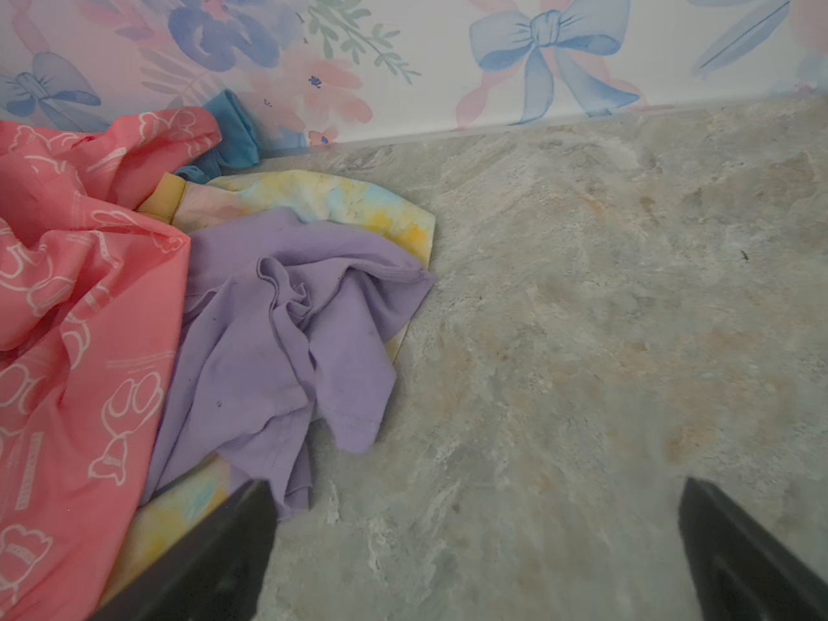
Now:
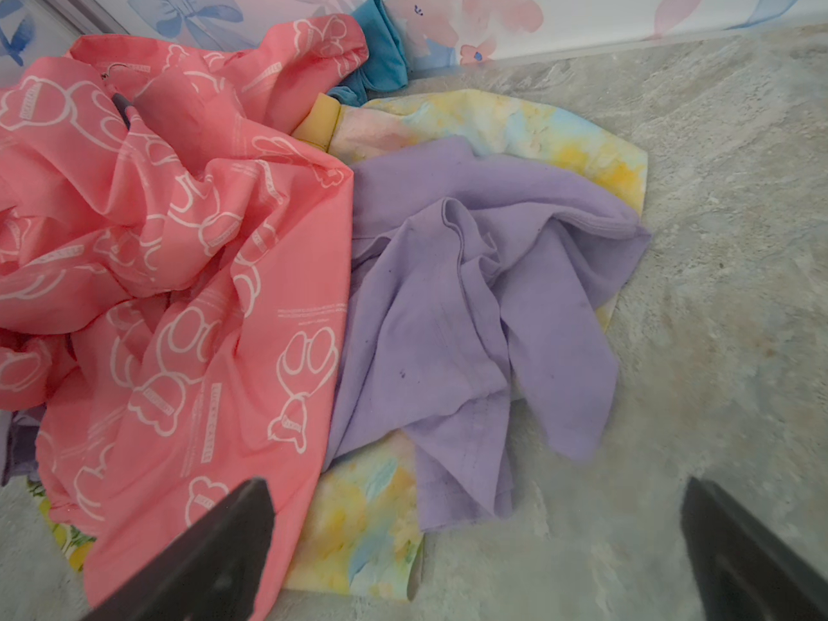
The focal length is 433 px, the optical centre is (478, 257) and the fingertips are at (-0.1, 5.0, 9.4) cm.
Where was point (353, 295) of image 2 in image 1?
[182, 342]
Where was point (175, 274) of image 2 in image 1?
[0, 335]
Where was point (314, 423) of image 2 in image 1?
[134, 457]
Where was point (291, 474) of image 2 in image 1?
[108, 508]
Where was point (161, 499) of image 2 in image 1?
out of view
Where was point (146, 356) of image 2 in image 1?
out of view
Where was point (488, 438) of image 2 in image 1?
[287, 446]
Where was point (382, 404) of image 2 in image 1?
[199, 432]
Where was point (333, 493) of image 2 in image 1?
[153, 521]
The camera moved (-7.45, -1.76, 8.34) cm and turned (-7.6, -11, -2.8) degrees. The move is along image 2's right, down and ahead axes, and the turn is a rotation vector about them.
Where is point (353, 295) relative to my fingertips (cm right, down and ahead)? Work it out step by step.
Match in image 1: (182, 342)
Lens distortion: small
Without the rotation = (182, 342) rotated by (7.6, 11, 2.8) degrees = (292, 267)
Disparity in x = 292 − 353 = -61 px
Pixels from centre = 292 − 478 = -186 px
Depth = (focal length × move right − pixels from centre × move ahead) / disparity = (433 × (-7.45) − (-186) × 8.34) / (-61) = (-3225.85 − (-1551.24)) / (-61) = -1674.61 / (-61) = 27.5 cm
Right of the camera ≈ -7.9 cm
Down from the camera ≈ 2.2 cm
Offset = (right, down, depth) − fingertips = (-7.9, 2.2, 27.5) − (-0.1, 5.0, 9.4) = (-7.8, -2.8, 18.1) cm
If I closed now, would that point be between the fingertips? no
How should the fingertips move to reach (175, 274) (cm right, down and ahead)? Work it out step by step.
Match in image 1: (0, 335)
Lens distortion: small, but non-square pixels can throw off triangulation
Depth by eye ≈ 26.3 cm
Right of the camera ≈ -18.3 cm
Down from the camera ≈ 0.9 cm
Offset = (right, down, depth) − fingertips = (-18.3, 0.9, 26.3) − (-0.1, 5.0, 9.4) = (-18.2, -4.1, 16.9) cm
If I closed now, would that point be between the fingertips? no
